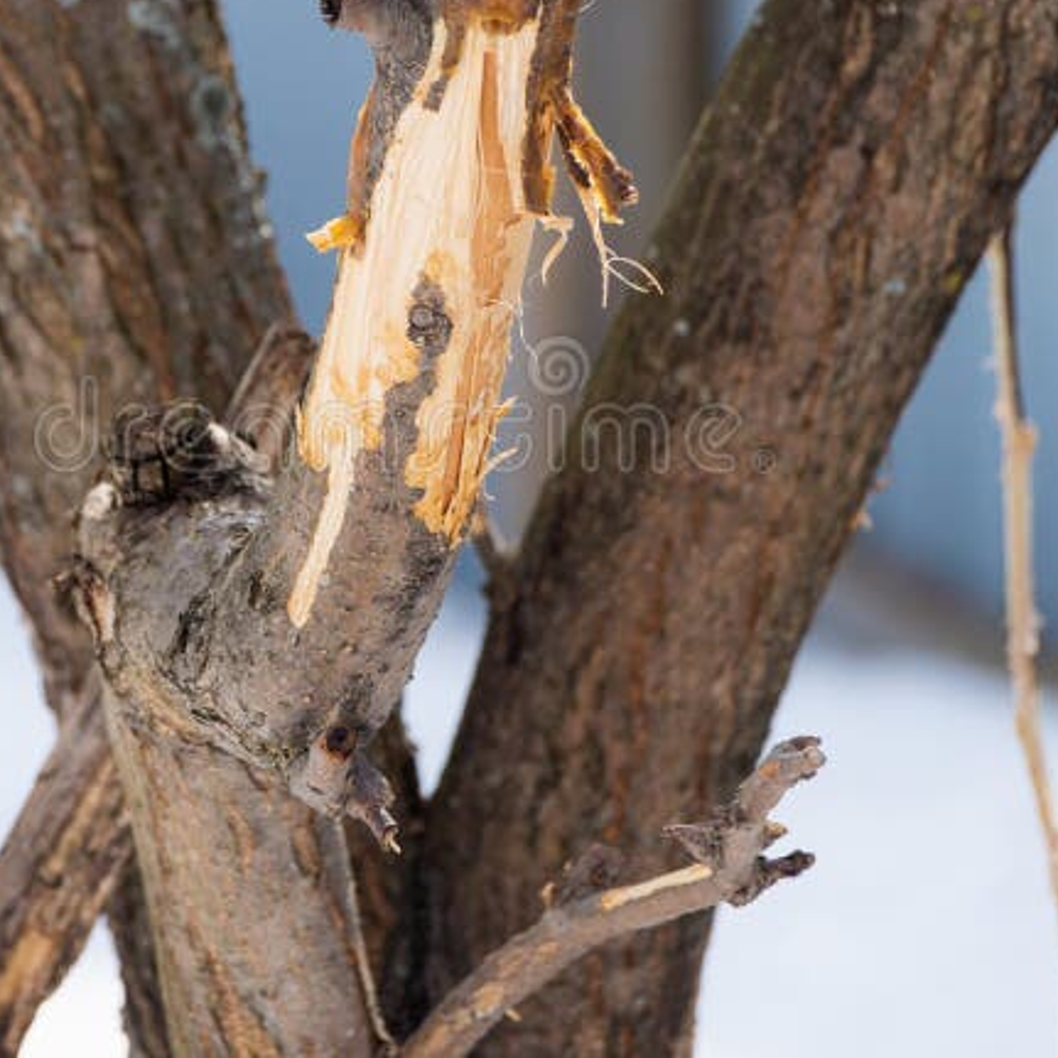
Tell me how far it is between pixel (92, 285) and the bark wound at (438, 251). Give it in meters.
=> 0.245 meters
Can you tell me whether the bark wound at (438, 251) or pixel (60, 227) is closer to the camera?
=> the bark wound at (438, 251)
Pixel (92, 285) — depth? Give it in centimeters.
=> 82.2 centimeters
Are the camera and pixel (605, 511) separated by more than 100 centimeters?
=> no
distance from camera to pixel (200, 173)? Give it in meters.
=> 0.837 meters
